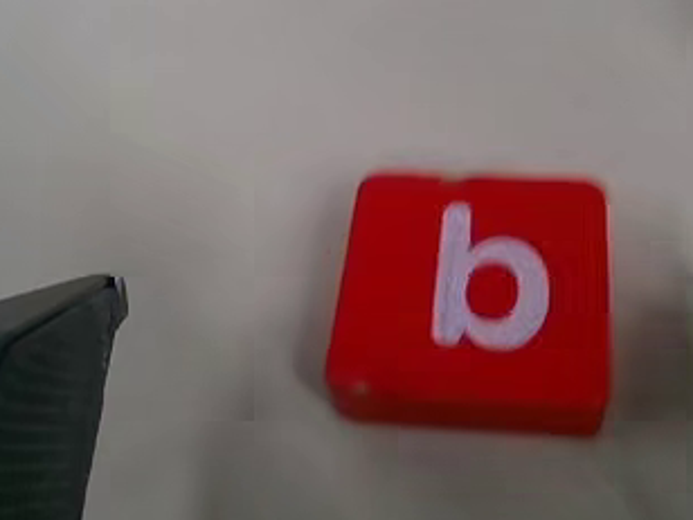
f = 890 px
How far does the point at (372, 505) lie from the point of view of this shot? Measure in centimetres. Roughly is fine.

11 centimetres.

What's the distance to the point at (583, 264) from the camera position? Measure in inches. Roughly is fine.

It's 4 inches away.

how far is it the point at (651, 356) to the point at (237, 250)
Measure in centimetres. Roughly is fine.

My estimate is 6 centimetres.

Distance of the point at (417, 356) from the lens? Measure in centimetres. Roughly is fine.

The depth is 10 centimetres.

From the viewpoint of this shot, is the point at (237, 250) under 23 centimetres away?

Yep.

